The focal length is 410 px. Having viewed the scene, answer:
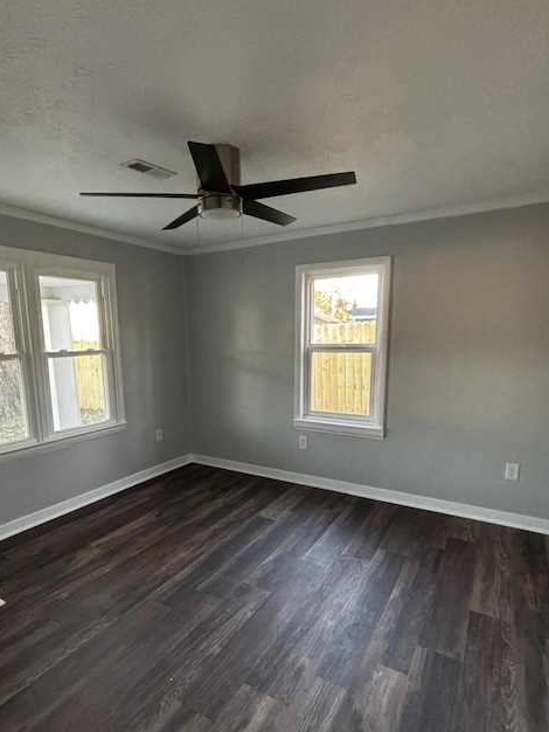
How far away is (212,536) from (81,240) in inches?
107

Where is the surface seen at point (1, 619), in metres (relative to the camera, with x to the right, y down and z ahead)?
(-1.53, 1.41, 2.03)

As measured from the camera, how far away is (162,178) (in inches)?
103

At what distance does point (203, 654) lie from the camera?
1.84 meters

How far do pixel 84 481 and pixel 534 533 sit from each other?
3714mm

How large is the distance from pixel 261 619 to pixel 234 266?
3351 mm

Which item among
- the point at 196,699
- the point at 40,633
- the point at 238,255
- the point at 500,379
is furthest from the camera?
the point at 238,255

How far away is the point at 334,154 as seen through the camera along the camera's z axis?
2.40 m

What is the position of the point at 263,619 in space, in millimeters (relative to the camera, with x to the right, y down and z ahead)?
(-66, 1386, 2108)

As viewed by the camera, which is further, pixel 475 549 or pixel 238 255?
pixel 238 255

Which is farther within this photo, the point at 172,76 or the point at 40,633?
the point at 40,633

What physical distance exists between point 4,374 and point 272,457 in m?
2.62

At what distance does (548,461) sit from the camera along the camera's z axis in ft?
10.4

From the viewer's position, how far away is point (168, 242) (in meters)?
4.28

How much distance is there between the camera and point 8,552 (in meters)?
2.68

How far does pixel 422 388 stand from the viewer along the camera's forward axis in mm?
3577

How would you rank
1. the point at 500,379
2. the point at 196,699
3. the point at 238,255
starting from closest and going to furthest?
the point at 196,699
the point at 500,379
the point at 238,255

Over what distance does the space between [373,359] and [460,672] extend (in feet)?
8.06

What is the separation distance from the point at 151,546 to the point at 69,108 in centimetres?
263

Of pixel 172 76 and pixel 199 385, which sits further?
pixel 199 385

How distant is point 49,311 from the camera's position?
335cm

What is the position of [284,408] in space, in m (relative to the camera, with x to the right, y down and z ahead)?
(0.08, 0.46, 4.23)

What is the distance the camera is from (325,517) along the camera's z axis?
11.1ft
